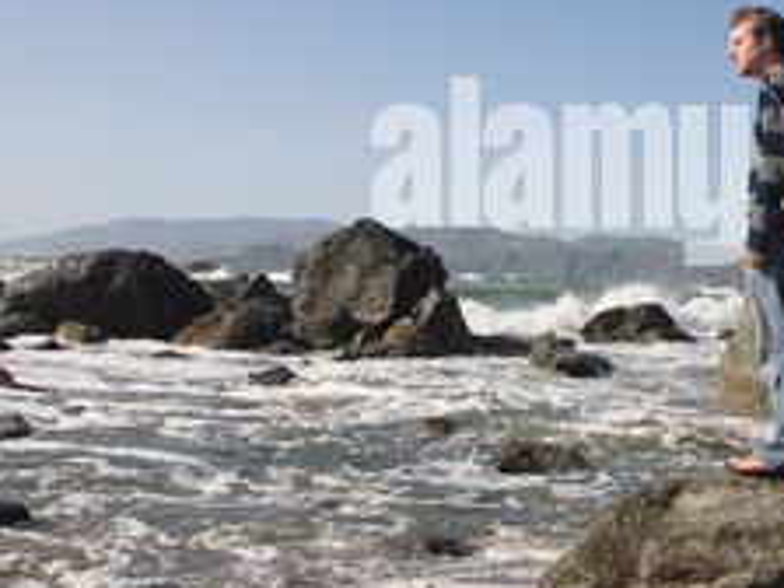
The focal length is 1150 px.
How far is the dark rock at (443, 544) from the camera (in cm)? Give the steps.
Edges: (413, 543), (473, 549)
True span: about 33.1 cm
Apparent span = sqrt((473 - 413)^2 + (549 - 543)^2) = 60 px
Distance from the camera = focal length * true span / apparent span = 1150 * 33.1 / 60 = 634.4 cm
